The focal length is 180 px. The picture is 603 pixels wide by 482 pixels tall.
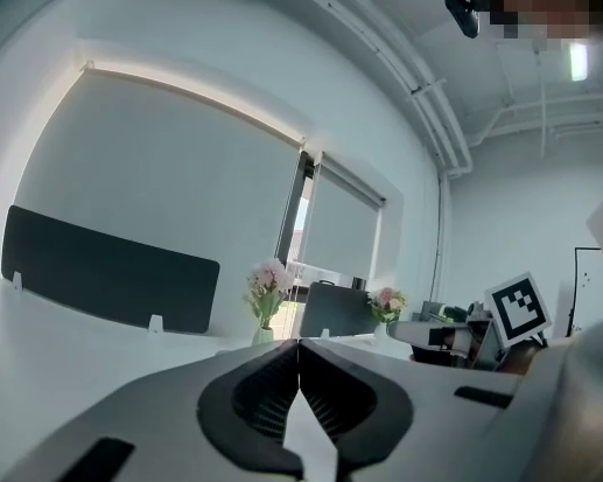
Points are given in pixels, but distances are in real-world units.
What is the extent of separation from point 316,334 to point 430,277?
1609 mm

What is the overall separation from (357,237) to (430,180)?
4.443 feet

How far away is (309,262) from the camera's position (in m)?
0.93

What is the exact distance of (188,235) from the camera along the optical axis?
0.59 m

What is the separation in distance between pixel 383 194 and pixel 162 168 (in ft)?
4.45

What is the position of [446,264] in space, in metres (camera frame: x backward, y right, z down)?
(-1.667, 1.633, 0.236)

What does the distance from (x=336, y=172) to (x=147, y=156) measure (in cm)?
96.9

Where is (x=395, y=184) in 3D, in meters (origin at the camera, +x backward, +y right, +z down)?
(-1.168, 0.676, -0.409)

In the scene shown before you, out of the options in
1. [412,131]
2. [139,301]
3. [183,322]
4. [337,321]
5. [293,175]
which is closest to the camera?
[139,301]

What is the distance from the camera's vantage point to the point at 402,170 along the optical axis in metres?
1.26

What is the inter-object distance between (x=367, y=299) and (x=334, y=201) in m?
0.59

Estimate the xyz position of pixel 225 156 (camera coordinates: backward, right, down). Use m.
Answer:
(-0.678, -0.316, -0.360)

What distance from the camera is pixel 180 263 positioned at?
434 mm

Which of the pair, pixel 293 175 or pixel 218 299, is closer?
pixel 218 299

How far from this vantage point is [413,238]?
4.287 feet

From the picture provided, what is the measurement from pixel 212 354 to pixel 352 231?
1.01m

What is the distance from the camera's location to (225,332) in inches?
24.98

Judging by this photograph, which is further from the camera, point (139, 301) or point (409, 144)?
point (409, 144)

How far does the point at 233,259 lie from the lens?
0.68 m

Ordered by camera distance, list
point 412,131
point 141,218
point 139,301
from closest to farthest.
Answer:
point 139,301 → point 141,218 → point 412,131

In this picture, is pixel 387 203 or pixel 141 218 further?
pixel 387 203

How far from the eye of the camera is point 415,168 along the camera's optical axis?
1433 mm

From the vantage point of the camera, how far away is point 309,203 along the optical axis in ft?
3.14
